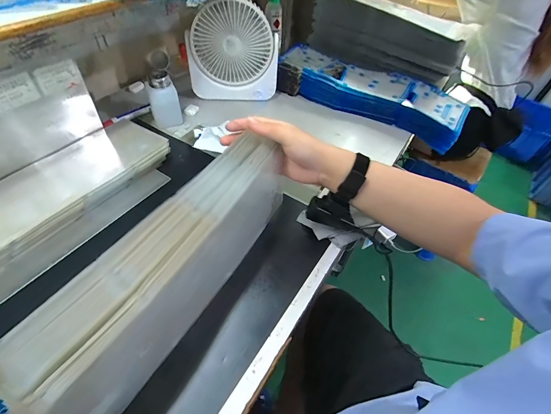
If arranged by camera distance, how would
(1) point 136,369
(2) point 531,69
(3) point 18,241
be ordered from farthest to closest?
(2) point 531,69 > (3) point 18,241 > (1) point 136,369

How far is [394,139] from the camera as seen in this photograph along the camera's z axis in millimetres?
675

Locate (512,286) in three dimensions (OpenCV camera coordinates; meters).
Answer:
(0.242, 0.081, 0.303)

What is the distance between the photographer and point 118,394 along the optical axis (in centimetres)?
27.5

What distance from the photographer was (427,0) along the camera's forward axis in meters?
1.203

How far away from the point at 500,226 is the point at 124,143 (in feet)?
1.915

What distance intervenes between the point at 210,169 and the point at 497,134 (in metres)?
1.376

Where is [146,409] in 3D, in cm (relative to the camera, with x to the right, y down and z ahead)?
(-16.4, 25.7, 37.5)

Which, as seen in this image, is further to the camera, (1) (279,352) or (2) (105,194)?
(2) (105,194)

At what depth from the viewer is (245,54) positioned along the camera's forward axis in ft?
2.121

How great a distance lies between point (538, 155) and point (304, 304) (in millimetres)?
2531

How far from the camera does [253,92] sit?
2.302 ft

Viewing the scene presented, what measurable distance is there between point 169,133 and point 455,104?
2.127 feet

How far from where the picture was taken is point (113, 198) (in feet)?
1.566

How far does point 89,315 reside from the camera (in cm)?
23.8

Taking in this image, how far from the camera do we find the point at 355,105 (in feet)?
2.333

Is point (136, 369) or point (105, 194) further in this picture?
point (105, 194)

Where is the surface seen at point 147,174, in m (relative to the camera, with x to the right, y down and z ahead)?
(-0.224, -0.057, 0.518)

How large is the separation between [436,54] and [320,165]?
0.533 m

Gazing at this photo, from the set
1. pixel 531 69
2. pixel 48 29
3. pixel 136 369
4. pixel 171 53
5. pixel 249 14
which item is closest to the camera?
pixel 136 369

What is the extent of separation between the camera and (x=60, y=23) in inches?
13.09

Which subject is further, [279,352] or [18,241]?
[18,241]

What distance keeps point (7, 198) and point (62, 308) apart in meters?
0.337
